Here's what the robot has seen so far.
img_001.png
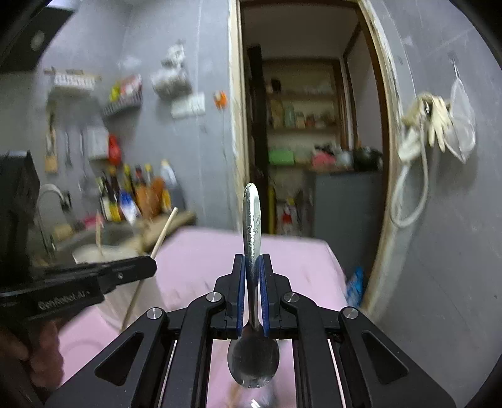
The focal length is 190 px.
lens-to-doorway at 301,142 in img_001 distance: 1.94 m
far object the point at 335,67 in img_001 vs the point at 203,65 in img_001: The point at 335,67 in img_001
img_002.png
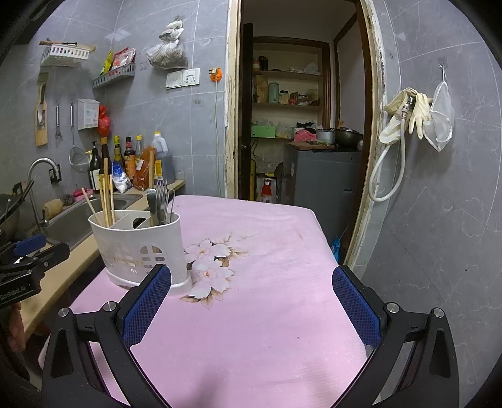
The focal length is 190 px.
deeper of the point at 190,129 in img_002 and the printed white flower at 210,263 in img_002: The point at 190,129 in img_002
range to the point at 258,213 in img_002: 0.57 m
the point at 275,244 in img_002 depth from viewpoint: 0.43 m
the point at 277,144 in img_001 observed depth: 2.01 m
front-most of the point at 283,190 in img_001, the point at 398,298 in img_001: The point at 398,298 in img_001
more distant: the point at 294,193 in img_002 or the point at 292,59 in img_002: The point at 292,59 in img_002
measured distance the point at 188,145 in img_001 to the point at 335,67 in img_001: 1.81 m
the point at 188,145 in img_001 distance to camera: 0.82 m
